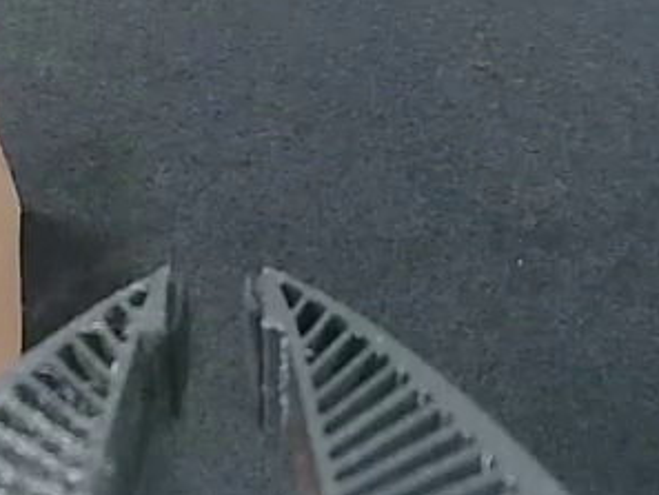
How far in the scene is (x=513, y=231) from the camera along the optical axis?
0.261 metres

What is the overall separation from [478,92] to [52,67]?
131mm

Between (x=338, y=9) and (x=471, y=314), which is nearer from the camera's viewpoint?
(x=471, y=314)

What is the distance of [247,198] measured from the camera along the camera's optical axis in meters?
0.272

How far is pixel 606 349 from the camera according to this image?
24.1cm

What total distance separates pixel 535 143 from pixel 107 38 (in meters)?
0.136

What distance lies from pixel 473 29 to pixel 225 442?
0.483 ft

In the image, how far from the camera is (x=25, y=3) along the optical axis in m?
0.323

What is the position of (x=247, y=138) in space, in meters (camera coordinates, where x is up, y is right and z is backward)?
(0.031, -0.023, -0.283)

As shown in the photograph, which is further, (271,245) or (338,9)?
(338,9)

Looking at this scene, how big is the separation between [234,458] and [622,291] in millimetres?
100

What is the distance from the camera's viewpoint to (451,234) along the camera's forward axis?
0.262 m

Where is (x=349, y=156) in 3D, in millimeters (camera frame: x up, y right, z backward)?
(25, 6, -278)

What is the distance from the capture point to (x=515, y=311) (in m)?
0.248

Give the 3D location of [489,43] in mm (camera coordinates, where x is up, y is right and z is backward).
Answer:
(61, 48, -300)

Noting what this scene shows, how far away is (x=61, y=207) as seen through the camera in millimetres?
274

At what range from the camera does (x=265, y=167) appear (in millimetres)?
277

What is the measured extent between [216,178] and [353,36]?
66 mm

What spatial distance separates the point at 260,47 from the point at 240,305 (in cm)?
9.2

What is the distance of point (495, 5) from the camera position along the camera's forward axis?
1.014 feet
